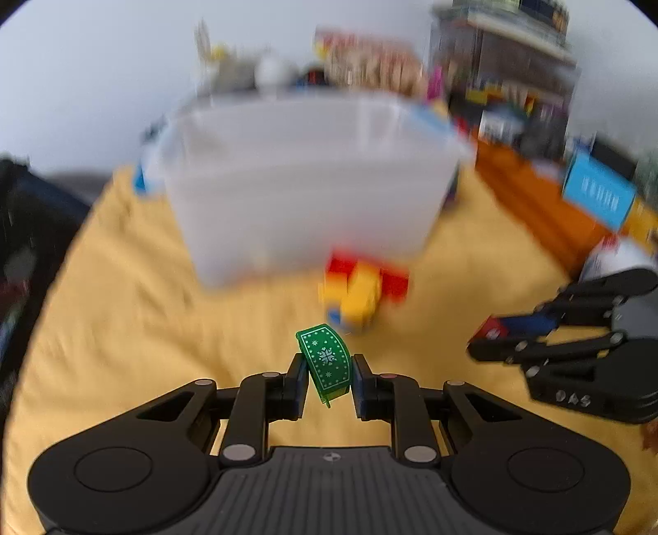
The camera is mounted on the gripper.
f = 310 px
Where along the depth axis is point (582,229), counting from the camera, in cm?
around 27.1 centimeters
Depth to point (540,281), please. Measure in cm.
around 28.9 centimeters
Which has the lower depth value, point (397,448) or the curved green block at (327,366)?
point (397,448)
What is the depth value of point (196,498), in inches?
around 1.7 inches
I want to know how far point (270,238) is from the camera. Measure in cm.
around 23.6 centimeters
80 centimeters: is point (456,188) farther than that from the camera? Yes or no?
no
